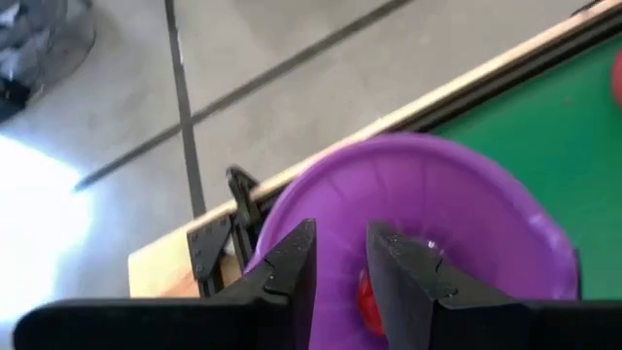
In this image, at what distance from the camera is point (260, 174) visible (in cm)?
143.6

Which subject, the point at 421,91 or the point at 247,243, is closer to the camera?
the point at 247,243

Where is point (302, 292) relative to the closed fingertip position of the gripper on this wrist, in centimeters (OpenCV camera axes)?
(-1.3, 0.6, -4.0)

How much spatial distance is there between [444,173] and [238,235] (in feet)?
0.777

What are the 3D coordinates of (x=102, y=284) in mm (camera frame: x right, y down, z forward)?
(-1056, 531, 1559)

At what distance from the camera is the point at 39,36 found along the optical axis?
2762mm

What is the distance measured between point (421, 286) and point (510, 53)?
0.350 m

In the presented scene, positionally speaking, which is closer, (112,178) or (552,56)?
(552,56)

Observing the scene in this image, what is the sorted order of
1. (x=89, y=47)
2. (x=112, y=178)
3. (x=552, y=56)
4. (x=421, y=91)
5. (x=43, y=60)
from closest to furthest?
(x=552, y=56) → (x=421, y=91) → (x=112, y=178) → (x=89, y=47) → (x=43, y=60)

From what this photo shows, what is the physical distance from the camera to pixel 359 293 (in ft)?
0.890

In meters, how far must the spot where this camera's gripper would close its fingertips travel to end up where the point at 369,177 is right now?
0.124

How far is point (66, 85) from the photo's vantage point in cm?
242.6

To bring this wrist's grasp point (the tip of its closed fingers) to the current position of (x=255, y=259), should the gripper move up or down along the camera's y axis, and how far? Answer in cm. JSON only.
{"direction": "down", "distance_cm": 3.3}

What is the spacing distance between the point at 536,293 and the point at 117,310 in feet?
0.615

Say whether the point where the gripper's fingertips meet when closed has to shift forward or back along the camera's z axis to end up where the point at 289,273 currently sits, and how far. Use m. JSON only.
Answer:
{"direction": "back", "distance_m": 0.042}

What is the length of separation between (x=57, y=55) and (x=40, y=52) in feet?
0.956

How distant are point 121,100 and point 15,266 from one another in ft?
3.884

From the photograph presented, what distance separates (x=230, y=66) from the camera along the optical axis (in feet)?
5.894

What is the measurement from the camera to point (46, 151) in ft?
7.222

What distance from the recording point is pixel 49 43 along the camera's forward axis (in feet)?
8.985

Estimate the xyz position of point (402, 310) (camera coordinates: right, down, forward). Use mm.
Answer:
(21, 31, 74)

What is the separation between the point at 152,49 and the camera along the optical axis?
85.38 inches

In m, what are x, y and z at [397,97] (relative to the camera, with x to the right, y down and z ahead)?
(0.353, -0.337, 1.319)

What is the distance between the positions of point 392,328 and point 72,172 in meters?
2.474

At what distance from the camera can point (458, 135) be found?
323mm

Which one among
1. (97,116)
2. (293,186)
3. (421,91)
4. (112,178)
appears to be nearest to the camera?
(293,186)
